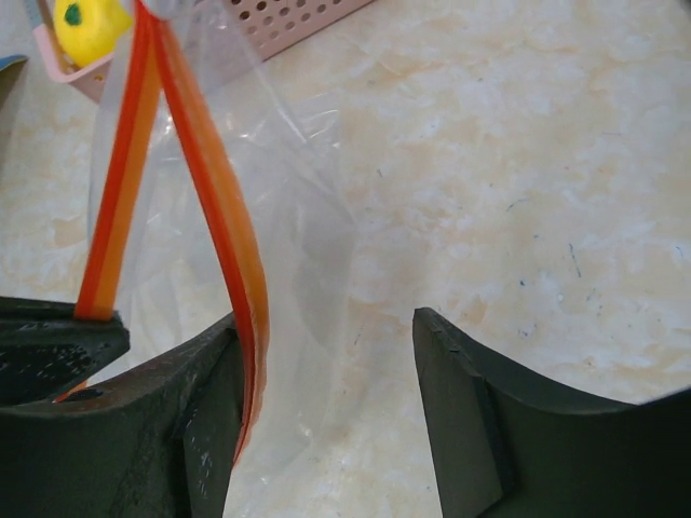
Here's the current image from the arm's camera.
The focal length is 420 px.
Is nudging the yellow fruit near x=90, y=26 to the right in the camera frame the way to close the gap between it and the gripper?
Yes
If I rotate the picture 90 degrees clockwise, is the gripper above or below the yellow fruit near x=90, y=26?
Below
